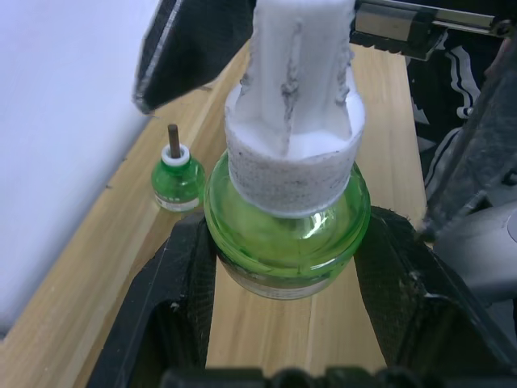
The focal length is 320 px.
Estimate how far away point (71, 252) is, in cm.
24.1
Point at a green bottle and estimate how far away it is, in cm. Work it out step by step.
Location: (178, 174)
Opposite edges: (154, 168), (203, 168)
Apparent size = 203 − 154 = 49 px
Physical size ≈ 3.8 cm
Depth = focal length × physical size / apparent size = 320 × 3.8 / 49 = 24.8 cm
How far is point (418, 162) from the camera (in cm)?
33.9
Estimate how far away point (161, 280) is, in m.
0.063
